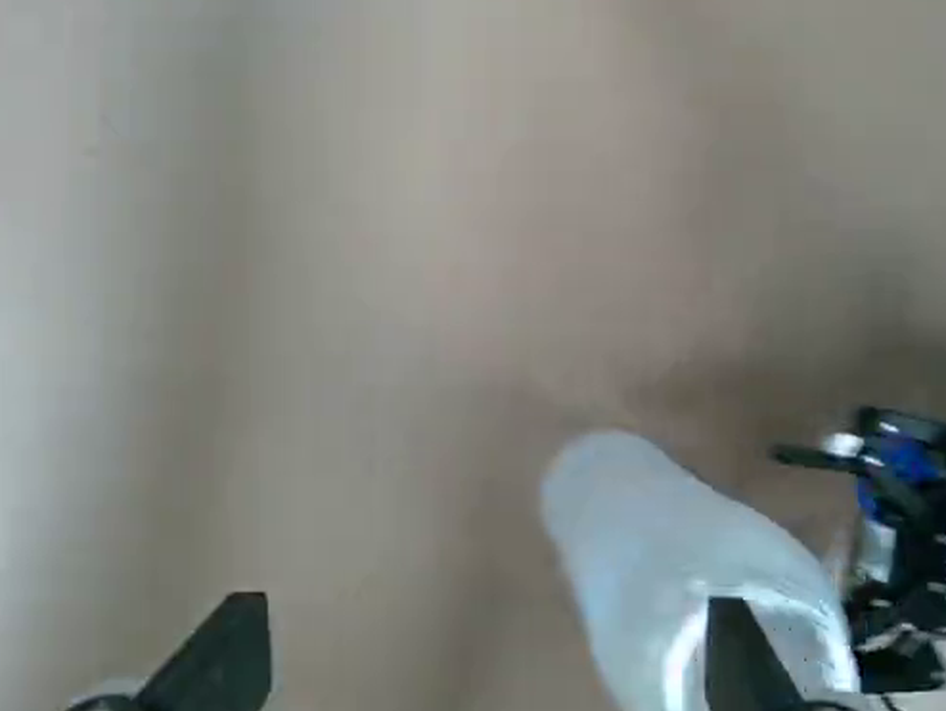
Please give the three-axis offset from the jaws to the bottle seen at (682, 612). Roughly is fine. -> 6 centimeters to the right, 4 centimeters down, 9 centimeters forward
